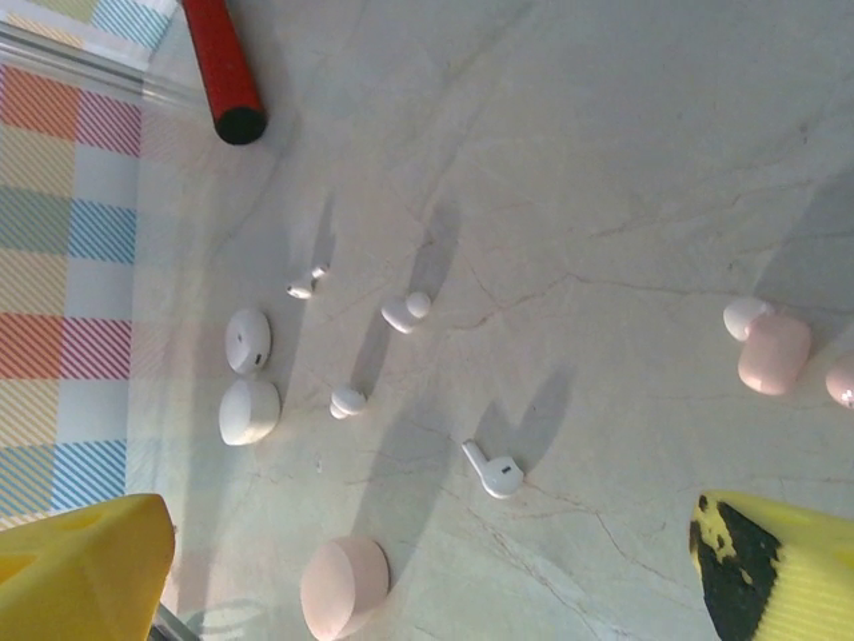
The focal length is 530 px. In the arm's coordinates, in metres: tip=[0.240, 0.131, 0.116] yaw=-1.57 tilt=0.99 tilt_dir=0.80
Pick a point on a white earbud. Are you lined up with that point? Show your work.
White earbud: at (300, 287)
Spot straight below the gripper: (682, 469)
Error right in the image: about -0.226 m
Error up in the image: about 0.098 m
Image right, in the arm's axes = (cos(yaw), sin(yaw)) = (cos(-1.57), sin(-1.57)) = (0.001, -1.000)
Image up, in the arm's axes = (-sin(yaw), cos(yaw)) = (1.000, 0.001)
Move = error right * image right + error up * image up = -0.226 * (0.001, -1.000) + 0.098 * (1.000, 0.001) = (0.098, 0.226) m
Goal = tip + move = (0.240, 0.131) + (0.098, 0.226) = (0.338, 0.357) m
Distance to move = sqrt(0.098^2 + 0.226^2) = 0.246 m
Lined up (within 0.02 m)? 0.246 >= 0.02, so no
